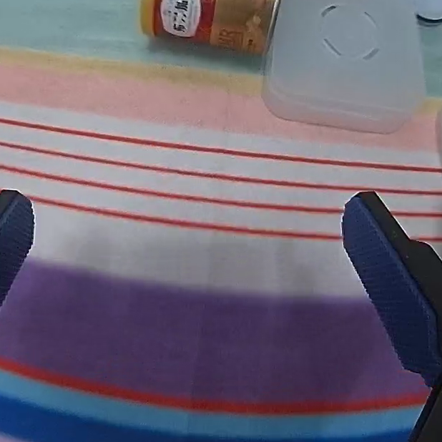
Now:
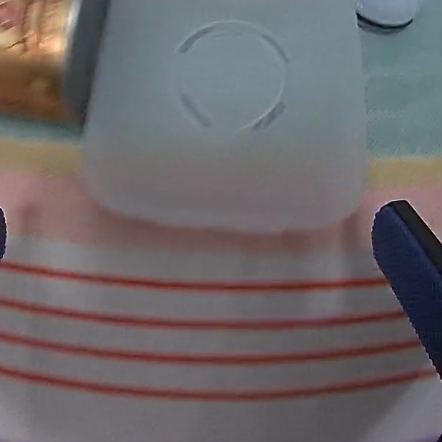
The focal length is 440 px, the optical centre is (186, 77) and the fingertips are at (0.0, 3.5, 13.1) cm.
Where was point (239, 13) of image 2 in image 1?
out of view
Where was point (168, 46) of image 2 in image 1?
[314, 12]
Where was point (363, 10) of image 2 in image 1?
[415, 9]
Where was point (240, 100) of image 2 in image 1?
[355, 44]
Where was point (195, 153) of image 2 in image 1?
[333, 68]
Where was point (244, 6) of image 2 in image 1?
out of view
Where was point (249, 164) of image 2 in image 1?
[362, 77]
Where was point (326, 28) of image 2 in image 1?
[398, 12]
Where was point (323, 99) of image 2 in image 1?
[399, 48]
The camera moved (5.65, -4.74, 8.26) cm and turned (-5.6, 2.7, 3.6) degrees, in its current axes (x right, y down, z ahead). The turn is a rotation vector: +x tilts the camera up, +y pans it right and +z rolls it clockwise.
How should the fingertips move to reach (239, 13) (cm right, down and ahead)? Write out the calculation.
Match in image 1: out of view, so can't triangulate
Depth by eye ≈ 13.4 cm
Right of the camera = (x − centre x) × depth / focal length = (239 − 186) × 13.4 / 440 = 1.6 cm
Down from the camera = (y − centre y) × depth / focal length = (13 − 77) × 13.4 / 440 = -1.9 cm
Offset = (right, down, depth) − fingertips = (1.6, -1.9, 13.4) − (0.0, 3.5, 13.1) = (1.6, -5.4, 0.3) cm
Would closing now pinch that exact spot? no
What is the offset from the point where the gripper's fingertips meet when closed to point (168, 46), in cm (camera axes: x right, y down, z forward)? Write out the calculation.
Match in image 1: (314, 12)
Lens distortion: small
Corrected for the turn = (314, 12) rotated by (5.6, -2.7, -3.6) degrees = (288, -39)
Parallax in x = 288 − 168 = 120 px
Pixels from centre = 288 − 186 = 102 px
Depth = (focal length × move right − pixels from centre × move ahead) / parallax = (440 × 5.65 − 102 × 8.26) / 120 = (2486 − 842.52) / 120 = 1643.48 / 120 = 13.7 cm
Right of the camera = (x − centre x) × depth / focal length = (168 − 186) × 13.7 / 440 = -0.6 cm
Down from the camera = (y − centre y) × depth / focal length = (46 − 77) × 13.7 / 440 = -1.0 cm
Offset = (right, down, depth) − fingertips = (-0.6, -1.0, 13.7) − (0.0, 3.5, 13.1) = (-0.6, -4.5, 0.6) cm
Would closing now pinch that exact spot? no
